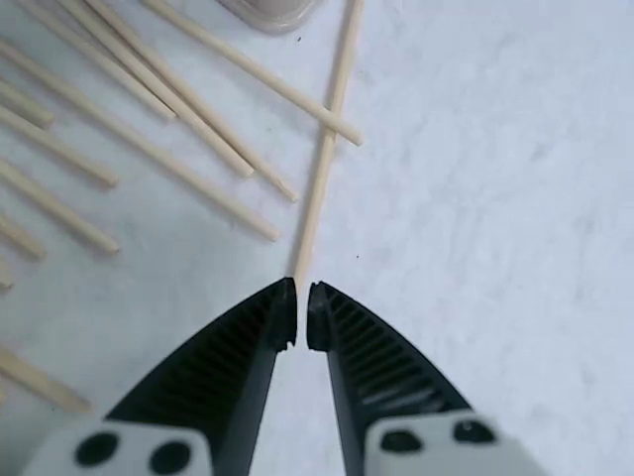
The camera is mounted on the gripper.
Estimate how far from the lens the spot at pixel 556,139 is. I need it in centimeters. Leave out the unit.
21.6
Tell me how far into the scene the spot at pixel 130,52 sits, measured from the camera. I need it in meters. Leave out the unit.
0.186
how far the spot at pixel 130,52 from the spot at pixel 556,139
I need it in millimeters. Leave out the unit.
196
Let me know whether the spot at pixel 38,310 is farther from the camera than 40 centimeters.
No
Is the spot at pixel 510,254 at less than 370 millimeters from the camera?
Yes
